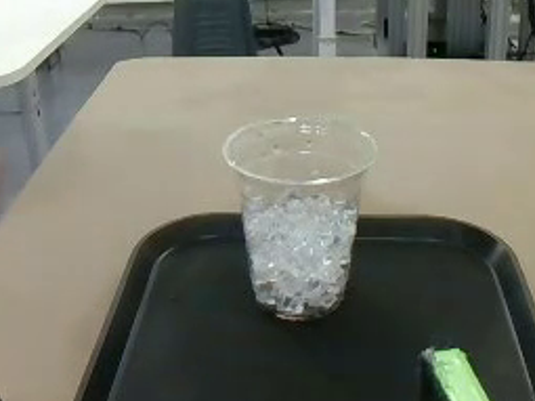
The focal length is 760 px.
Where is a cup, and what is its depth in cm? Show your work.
Location: (292, 284)
Endpoints: (293, 119), (335, 310)
Size in the image = √((335 − 293)² + (310 − 119)²) = 196 px
Real size ≈ 12.4 cm
Distance = focal length × real size / size in the image = 760 × 12.4 / 196 = 48.1 cm
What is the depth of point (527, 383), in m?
0.396
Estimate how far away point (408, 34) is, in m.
2.391
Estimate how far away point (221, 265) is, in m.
0.531
